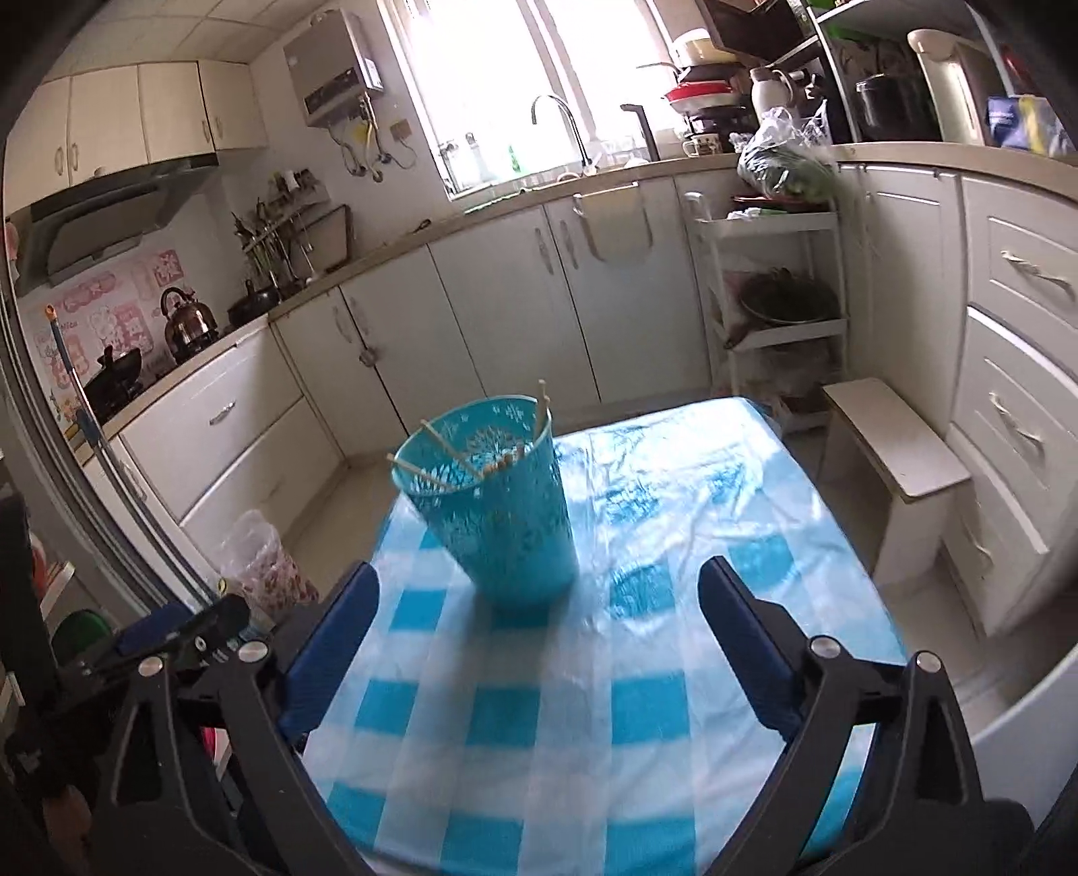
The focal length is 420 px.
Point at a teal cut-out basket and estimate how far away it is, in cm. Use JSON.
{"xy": [503, 524], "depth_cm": 30.6}
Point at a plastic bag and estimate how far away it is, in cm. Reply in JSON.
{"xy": [256, 560], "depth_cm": 88.9}
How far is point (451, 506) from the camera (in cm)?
28.8
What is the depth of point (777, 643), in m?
0.076
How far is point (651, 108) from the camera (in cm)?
118.6
